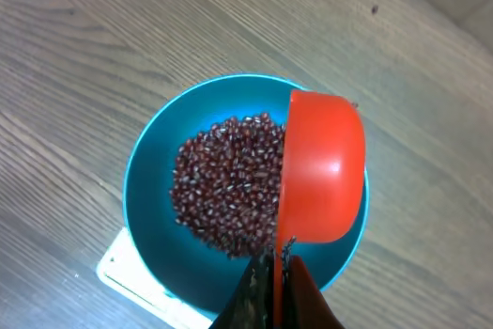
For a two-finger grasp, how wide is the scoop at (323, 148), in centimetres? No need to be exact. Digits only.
3

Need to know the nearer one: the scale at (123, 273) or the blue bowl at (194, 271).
blue bowl

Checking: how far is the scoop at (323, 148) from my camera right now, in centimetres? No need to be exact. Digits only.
10

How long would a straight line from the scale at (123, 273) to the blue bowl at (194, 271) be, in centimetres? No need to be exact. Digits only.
9

